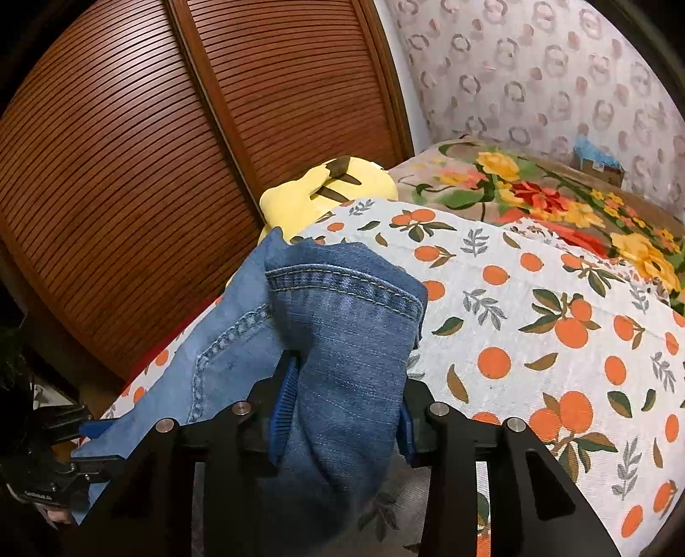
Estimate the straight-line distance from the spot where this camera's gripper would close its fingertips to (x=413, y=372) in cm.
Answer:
3.6

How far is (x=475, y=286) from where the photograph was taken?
155mm

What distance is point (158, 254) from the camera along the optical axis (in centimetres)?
60.9

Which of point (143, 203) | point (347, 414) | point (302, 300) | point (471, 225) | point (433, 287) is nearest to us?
point (347, 414)

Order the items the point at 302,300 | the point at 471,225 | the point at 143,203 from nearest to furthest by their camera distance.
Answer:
the point at 302,300
the point at 471,225
the point at 143,203

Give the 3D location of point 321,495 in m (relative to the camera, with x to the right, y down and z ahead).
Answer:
(-0.008, 0.075, 0.078)

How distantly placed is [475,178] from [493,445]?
0.908 metres

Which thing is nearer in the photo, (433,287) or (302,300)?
(302,300)

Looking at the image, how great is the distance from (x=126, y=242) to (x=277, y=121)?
547mm

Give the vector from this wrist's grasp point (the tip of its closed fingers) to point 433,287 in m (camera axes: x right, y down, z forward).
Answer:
(0.057, -0.040, 0.036)

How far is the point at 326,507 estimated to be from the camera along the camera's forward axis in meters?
0.076

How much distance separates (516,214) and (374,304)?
704 millimetres

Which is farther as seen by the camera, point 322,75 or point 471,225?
point 322,75

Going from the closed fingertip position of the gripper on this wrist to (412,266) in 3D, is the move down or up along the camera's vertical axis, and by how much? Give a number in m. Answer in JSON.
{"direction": "up", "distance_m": 0.056}

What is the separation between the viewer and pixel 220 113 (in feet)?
1.737

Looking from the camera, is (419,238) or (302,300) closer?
(302,300)

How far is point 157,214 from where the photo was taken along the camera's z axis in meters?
0.569

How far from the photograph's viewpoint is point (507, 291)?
5.72 inches

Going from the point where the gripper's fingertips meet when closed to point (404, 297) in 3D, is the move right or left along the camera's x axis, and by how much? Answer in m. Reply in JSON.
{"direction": "right", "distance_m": 0.023}

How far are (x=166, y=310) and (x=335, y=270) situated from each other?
0.785 m

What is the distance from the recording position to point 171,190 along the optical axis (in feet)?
1.878

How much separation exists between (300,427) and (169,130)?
76.6 cm

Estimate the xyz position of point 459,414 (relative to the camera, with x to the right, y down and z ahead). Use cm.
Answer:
(3.7, 3.9, 7.3)

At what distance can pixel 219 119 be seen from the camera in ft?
1.767

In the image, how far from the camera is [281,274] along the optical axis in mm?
114

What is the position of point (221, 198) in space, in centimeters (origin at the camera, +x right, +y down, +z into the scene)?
(-35.2, -27.7, 68.9)

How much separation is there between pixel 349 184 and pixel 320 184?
0.221 ft
